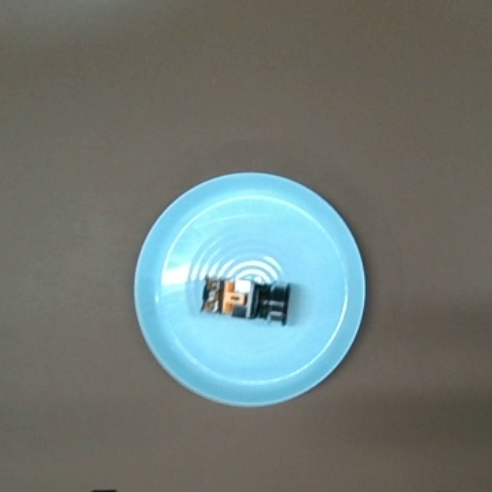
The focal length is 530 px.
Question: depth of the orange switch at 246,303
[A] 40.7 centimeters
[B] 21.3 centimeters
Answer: A

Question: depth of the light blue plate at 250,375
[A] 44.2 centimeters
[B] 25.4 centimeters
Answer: A

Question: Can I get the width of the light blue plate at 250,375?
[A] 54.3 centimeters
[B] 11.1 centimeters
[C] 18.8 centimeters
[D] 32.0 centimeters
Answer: C

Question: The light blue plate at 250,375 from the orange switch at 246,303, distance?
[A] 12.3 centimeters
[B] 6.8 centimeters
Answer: B

